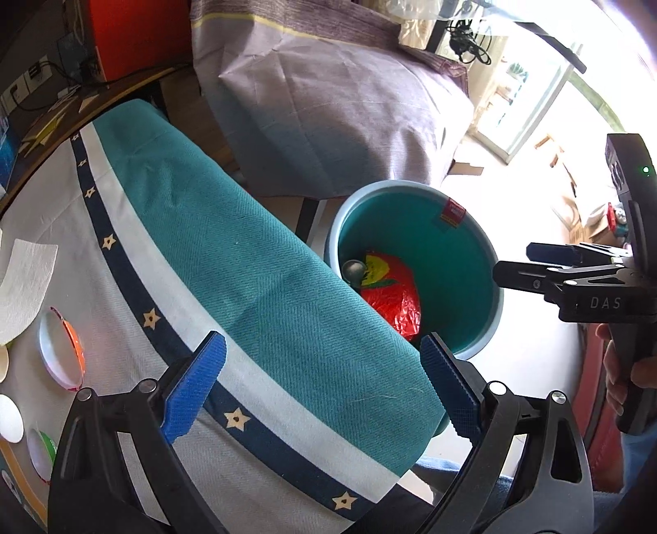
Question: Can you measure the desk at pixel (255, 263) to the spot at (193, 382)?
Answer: Approx. 10.4 cm

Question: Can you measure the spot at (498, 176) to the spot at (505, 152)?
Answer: Approx. 26.6 cm

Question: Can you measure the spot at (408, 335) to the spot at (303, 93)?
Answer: Approx. 36.4 cm

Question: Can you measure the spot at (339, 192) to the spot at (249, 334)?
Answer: Approx. 28.3 cm

